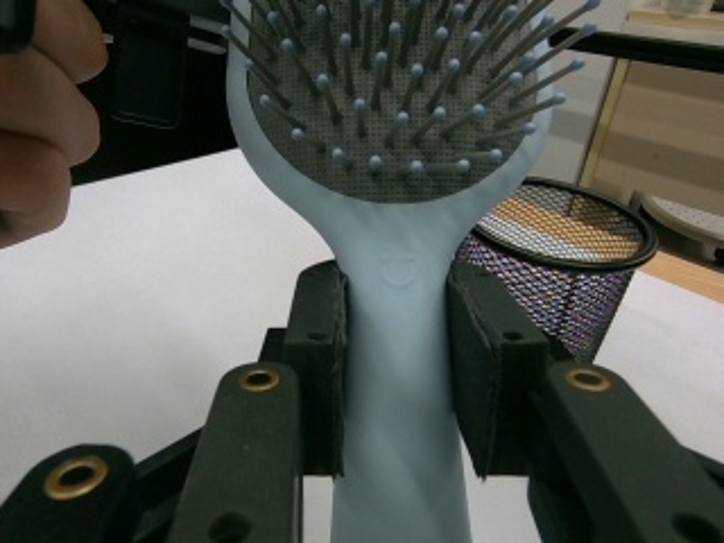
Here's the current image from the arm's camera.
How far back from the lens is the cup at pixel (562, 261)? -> 19.6 cm
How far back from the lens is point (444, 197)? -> 9.0 cm
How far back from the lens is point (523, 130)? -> 8.8 cm
